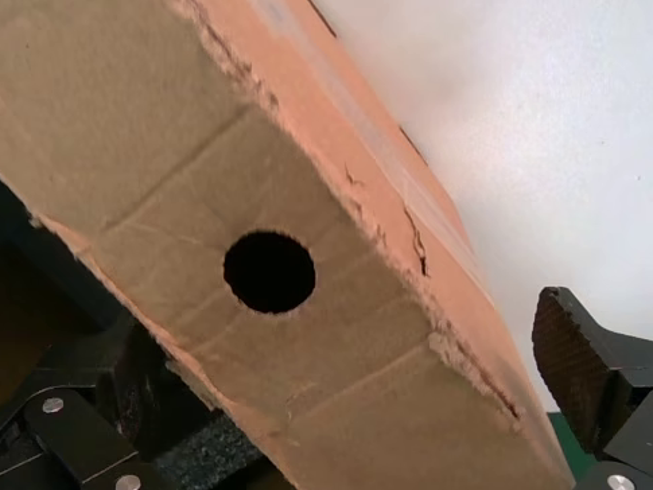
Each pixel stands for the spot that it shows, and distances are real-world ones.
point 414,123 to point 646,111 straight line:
5.0 in.
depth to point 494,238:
14.4 in.
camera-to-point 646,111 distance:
13.1 in.
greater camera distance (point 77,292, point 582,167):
Point 77,292.
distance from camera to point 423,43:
12.7 in.
